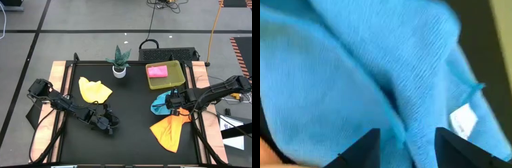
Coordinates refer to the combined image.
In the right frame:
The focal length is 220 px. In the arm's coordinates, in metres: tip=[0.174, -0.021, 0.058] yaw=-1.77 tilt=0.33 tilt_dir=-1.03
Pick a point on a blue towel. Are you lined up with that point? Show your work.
Blue towel: pixel (337, 77)
Going straight down, the gripper lands at: (393, 124)
Error right in the image ≈ -0.031 m
Error up in the image ≈ 0.027 m
Image right, in the arm's axes = (cos(yaw), sin(yaw)) = (cos(-1.77), sin(-1.77)) = (-0.198, -0.980)
Image up, in the arm's axes = (-sin(yaw), cos(yaw)) = (0.980, -0.198)
Move = error right × image right + error up × image up = -0.031 × (-0.198, -0.980) + 0.027 × (0.980, -0.198) = (0.033, 0.025) m
Target = tip + move = (0.174, -0.021) + (0.033, 0.025) = (0.207, 0.004) m
Length of the move = √(0.033² + 0.025²) = 0.041 m
Lined up (within 0.02 m)? 0.041 ≥ 0.02, so no
